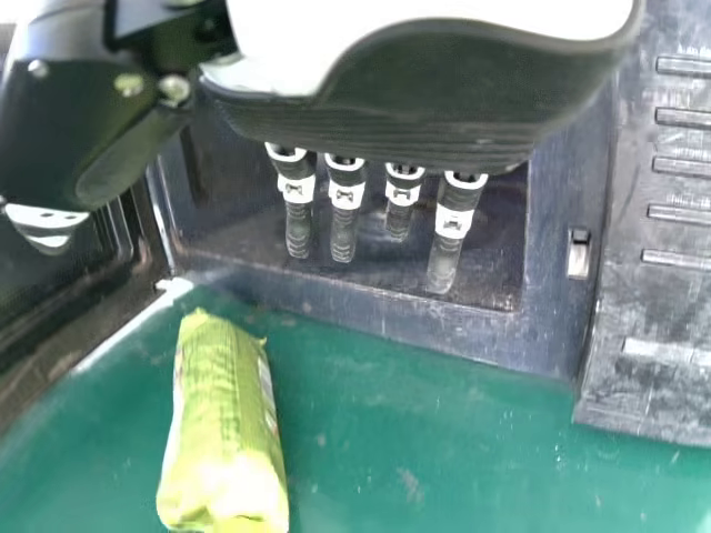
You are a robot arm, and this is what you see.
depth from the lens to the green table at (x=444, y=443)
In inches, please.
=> About 7.6in.
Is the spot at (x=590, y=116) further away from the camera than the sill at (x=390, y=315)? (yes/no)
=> No.
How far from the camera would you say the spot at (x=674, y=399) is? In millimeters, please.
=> About 146mm.
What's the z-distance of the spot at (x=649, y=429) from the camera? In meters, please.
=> About 0.157m.
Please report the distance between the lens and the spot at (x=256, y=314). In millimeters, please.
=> About 312mm.
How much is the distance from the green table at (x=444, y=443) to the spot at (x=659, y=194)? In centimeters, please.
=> About 15.5cm.
